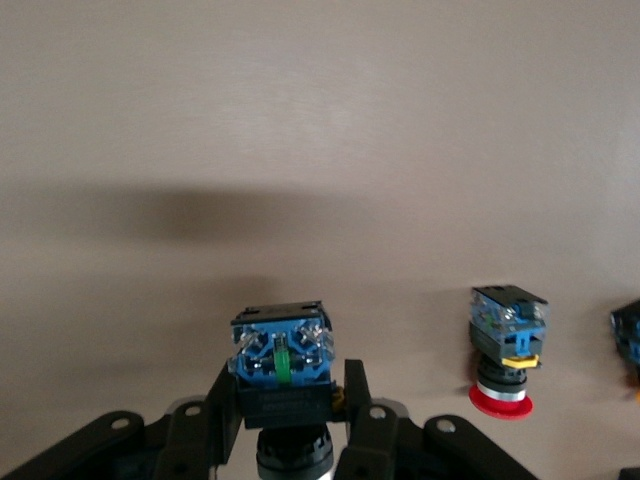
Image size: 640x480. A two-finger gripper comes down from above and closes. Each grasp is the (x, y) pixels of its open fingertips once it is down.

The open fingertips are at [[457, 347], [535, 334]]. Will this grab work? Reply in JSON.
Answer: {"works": true}

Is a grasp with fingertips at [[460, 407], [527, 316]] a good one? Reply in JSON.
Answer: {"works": false, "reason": "finger_hits_object"}

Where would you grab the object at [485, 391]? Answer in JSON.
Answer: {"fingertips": [[441, 357], [546, 345]]}

